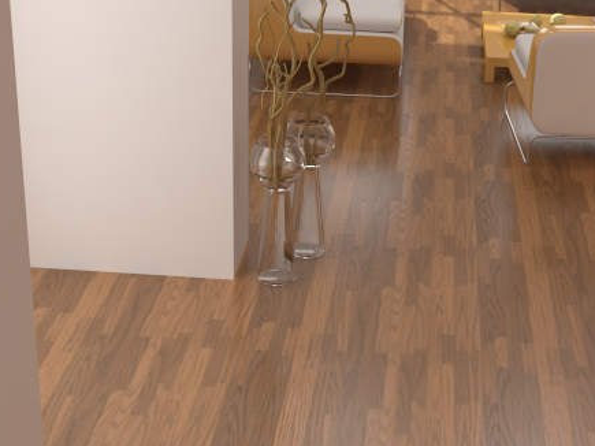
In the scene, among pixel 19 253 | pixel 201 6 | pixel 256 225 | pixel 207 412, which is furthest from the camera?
pixel 256 225

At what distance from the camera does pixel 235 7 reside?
4.18 meters

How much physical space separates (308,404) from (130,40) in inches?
55.0

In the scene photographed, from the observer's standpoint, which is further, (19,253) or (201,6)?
(201,6)

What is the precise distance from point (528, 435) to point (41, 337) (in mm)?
1647

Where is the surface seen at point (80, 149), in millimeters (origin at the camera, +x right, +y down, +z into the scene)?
(-778, -264, 4385)

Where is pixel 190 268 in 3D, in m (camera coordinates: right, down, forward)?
(-0.39, 0.17, 4.53)

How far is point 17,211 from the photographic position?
2082 millimetres

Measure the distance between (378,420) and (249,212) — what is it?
1.58 m

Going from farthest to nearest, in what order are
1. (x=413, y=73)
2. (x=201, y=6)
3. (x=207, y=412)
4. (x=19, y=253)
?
(x=413, y=73)
(x=201, y=6)
(x=207, y=412)
(x=19, y=253)

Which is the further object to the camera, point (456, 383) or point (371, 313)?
point (371, 313)

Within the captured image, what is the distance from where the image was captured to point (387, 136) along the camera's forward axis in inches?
233

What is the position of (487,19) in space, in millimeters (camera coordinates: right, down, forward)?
(1170, -1250, 7370)

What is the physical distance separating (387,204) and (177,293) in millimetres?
1156

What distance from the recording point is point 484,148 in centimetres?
579

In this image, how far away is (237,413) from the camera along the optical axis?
373cm

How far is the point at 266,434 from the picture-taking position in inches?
143

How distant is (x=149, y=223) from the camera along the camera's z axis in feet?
14.7

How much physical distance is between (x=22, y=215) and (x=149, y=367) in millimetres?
1918

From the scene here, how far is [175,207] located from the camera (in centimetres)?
443

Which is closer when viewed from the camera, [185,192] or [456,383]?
[456,383]

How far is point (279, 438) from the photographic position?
3615 millimetres

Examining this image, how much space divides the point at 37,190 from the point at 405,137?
2.08m
